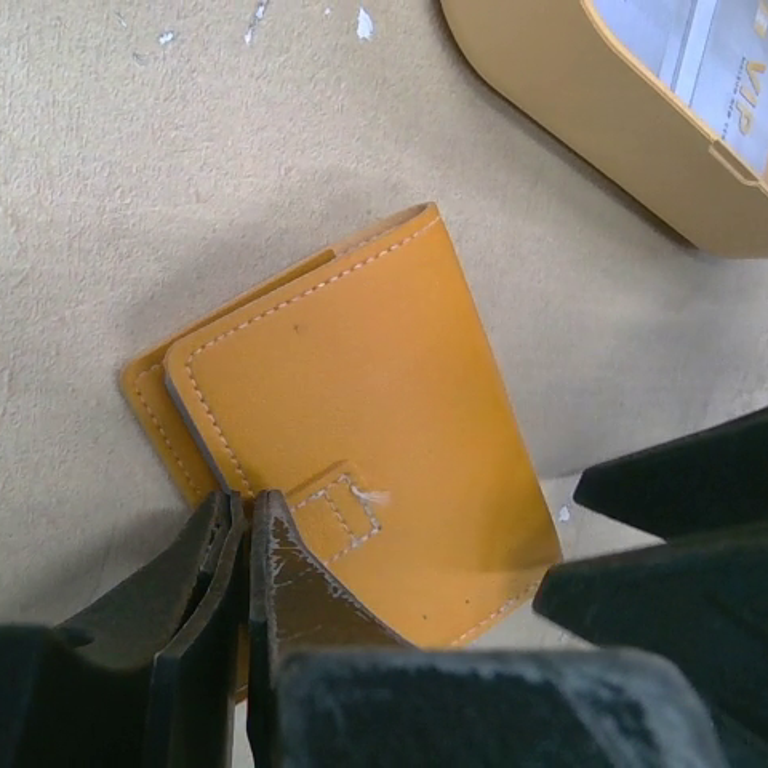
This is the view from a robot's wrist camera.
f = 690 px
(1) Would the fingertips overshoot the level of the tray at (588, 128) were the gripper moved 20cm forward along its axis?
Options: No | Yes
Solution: Yes
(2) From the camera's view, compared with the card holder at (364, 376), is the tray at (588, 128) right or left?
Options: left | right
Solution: right
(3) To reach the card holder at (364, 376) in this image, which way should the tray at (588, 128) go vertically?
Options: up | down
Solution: down
